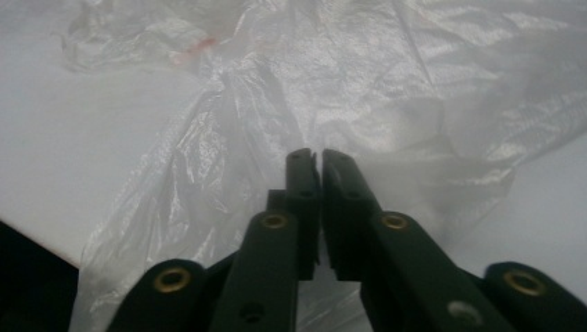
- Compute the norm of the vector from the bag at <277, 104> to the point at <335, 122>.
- Around 1.2 in
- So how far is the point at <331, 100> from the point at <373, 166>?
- Around 1.7 in
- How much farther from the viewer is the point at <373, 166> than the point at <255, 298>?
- Around 2.6 in
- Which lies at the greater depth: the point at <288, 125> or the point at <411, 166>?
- The point at <288, 125>
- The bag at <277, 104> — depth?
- Around 5.6 in
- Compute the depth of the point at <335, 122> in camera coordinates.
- Around 5.3 in
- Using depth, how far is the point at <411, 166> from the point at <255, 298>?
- Around 3.3 in
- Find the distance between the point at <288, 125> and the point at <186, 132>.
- Around 1.8 in
